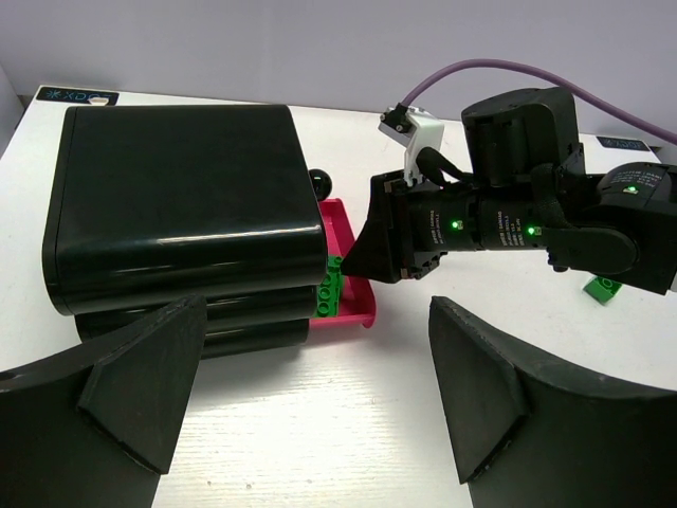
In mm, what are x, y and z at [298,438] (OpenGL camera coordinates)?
(-30, -172, -395)

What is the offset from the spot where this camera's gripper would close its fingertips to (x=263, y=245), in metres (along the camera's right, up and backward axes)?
(-0.043, 0.026, -0.152)

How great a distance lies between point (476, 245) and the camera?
334mm

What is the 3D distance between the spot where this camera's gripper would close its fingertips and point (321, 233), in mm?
166

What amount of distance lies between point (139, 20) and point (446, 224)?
520 mm

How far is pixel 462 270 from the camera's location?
0.55 meters

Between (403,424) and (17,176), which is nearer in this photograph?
(403,424)

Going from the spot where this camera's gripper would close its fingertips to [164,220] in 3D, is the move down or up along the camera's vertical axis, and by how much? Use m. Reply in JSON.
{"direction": "up", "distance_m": 0.043}

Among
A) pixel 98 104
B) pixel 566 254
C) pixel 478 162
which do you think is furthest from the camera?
pixel 98 104

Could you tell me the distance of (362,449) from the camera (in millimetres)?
399

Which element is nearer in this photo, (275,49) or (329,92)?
(275,49)

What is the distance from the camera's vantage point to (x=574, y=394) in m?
0.06

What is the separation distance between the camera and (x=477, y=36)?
0.63 meters

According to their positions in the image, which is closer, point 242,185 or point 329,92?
point 242,185

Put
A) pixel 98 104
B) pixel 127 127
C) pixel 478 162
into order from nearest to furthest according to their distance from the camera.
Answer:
pixel 478 162, pixel 127 127, pixel 98 104

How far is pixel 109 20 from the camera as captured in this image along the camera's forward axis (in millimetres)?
563

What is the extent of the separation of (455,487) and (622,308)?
0.36 meters

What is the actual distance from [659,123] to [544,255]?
47.3 cm

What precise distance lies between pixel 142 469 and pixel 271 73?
0.65 m

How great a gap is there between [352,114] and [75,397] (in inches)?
27.33

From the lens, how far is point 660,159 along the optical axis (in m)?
0.86

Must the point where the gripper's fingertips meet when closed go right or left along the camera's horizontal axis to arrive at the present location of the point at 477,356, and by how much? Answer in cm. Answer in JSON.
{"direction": "right", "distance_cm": 4.0}

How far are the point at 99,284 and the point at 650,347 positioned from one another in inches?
24.58

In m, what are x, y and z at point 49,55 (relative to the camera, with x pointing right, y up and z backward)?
(-0.407, 0.293, -0.594)

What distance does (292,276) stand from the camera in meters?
0.32

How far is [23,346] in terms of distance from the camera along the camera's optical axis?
402 mm

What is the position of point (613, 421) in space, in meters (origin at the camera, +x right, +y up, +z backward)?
(0.035, -0.020, -0.051)
